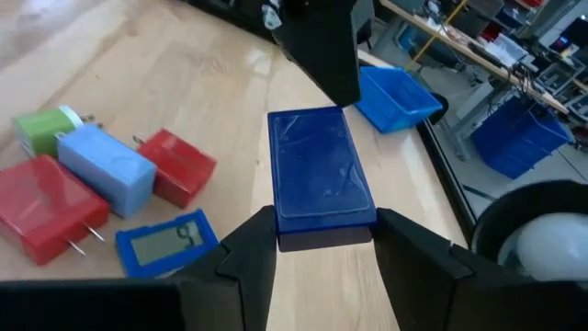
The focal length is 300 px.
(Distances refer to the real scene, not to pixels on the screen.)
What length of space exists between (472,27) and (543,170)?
174.1 cm

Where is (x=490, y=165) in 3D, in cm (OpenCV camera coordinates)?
(188.4, -1.4, 284.6)

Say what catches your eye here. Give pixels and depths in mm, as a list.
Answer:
- light blue plug block (105, 165): 193 mm

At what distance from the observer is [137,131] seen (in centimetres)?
27.6

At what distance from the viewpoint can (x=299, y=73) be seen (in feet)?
1.641

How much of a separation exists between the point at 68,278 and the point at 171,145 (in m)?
0.116

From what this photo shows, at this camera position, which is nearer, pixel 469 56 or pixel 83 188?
pixel 83 188

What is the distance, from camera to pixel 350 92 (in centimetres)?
13.8

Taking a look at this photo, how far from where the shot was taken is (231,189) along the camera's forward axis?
0.924ft

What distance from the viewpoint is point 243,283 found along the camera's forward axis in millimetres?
62

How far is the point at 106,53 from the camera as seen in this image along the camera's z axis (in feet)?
1.067

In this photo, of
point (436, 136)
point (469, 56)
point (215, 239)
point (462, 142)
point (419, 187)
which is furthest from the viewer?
point (462, 142)

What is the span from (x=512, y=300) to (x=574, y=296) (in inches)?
0.40

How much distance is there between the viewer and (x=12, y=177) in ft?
0.591

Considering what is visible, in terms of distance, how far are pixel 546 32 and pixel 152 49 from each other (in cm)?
560.0

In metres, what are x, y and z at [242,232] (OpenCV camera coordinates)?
(-0.015, 0.018, 0.081)

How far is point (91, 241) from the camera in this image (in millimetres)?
201

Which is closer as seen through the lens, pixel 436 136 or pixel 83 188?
pixel 83 188
